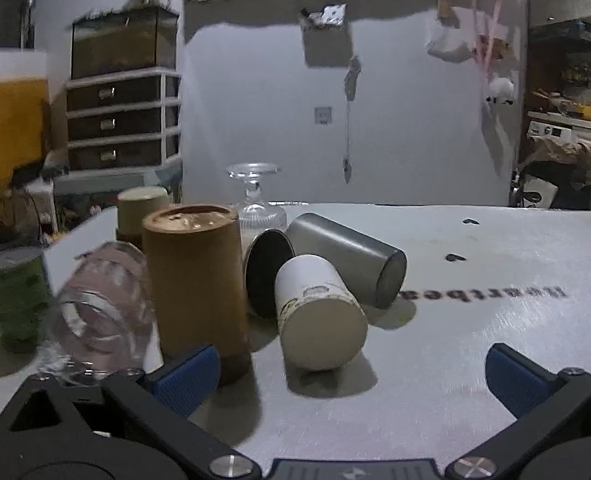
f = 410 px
Measured from the camera, point column 476, row 396 is 26.4 cm away.
From the lens, point column 120, row 79 is about 106.3 cm away.
Seen from the camera, point column 475, row 423 lies at a depth of 24.0 cm.
Point column 289, row 237 and point column 366, row 96 are 97.7 cm apart.
The estimated distance from point column 475, row 423 to point column 120, row 79 is 119.7 cm.
The estimated depth of point column 366, row 96 from the camera is 125.2 cm.
Point column 281, row 126 appears at a camera distance of 130.8 cm.
From the viewpoint of this photo, point column 289, row 237 is 42.0 cm away.
